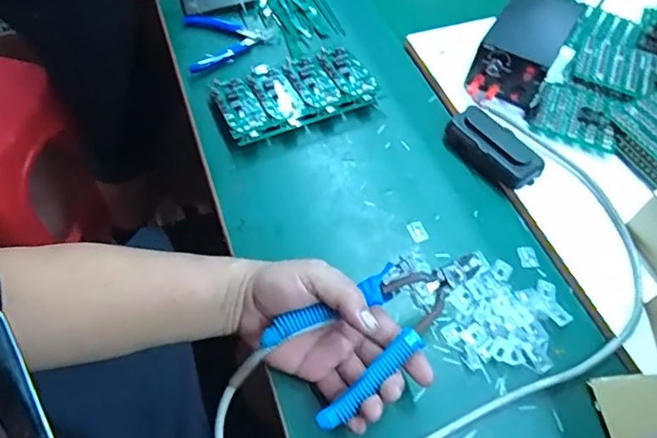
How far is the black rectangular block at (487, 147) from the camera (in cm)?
59.2
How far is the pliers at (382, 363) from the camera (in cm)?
44.4
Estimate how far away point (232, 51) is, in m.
0.716
